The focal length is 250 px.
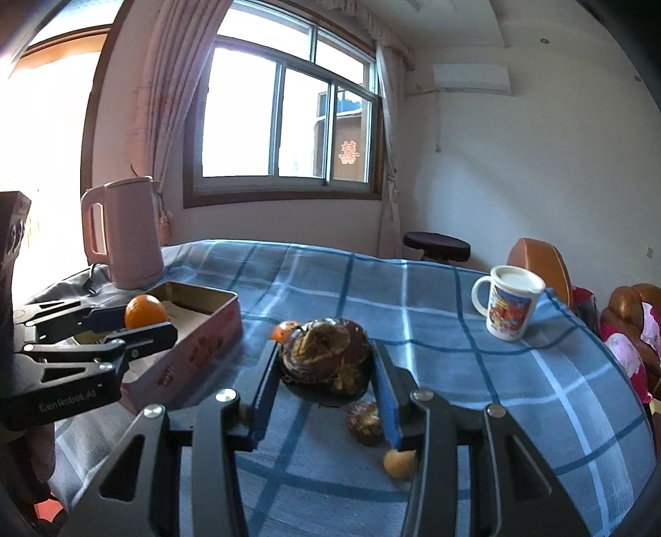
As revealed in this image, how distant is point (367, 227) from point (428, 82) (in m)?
1.80

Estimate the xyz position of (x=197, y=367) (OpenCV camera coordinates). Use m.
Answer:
(-0.137, 0.093, 0.242)

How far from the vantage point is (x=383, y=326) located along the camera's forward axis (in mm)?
358

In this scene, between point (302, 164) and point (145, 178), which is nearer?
point (145, 178)

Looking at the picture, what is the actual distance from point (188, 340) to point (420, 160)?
2732 mm

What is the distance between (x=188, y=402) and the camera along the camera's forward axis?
20.1cm

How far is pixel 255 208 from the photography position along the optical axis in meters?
1.45

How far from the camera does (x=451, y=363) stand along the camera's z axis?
0.915 ft

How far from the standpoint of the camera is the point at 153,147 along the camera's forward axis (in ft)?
2.66

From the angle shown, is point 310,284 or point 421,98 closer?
point 310,284

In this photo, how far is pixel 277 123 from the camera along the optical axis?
1.41 metres

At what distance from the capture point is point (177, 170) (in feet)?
3.34

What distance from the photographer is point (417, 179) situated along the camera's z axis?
238.7cm

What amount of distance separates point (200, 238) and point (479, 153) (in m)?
2.46

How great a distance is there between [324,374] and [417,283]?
1.253 ft

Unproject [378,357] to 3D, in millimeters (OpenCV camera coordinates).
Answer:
(23, 31, 100)

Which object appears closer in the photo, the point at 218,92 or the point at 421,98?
the point at 218,92

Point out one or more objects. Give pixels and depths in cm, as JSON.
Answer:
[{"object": "orange", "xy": [146, 312], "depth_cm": 14.3}, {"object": "tin", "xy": [198, 351], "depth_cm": 24.5}]
